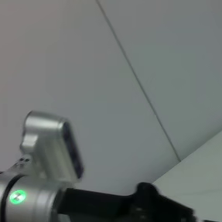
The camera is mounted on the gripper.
Q: How far is the spot at [171, 97] from where the picture was taken?
A) 116.7 centimetres
B) 667.0 centimetres
C) 208.6 centimetres
D) 373.0 centimetres
A: A) 116.7 centimetres
Q: Find the distance between the spot at [103, 1] and the camera.
A) 113.2 centimetres
B) 58.8 centimetres
C) 30.5 centimetres
A: A) 113.2 centimetres
Q: Tell me the distance between the camera and the spot at [213, 93].
A) 374.4 centimetres
B) 70.1 centimetres
C) 214.2 centimetres
D) 122.6 centimetres
A: D) 122.6 centimetres
Q: What's the depth to the spot at [200, 103]?
A) 120.2 centimetres
B) 55.9 centimetres
A: A) 120.2 centimetres
Q: What's the camera depth reading for the spot at [134, 99]?
A) 111.9 centimetres
B) 210.8 centimetres
A: A) 111.9 centimetres
Q: Quick one: depth of the spot at [28, 19]?
A) 692.0 centimetres
B) 195.9 centimetres
C) 368.2 centimetres
D) 104.2 centimetres
A: D) 104.2 centimetres
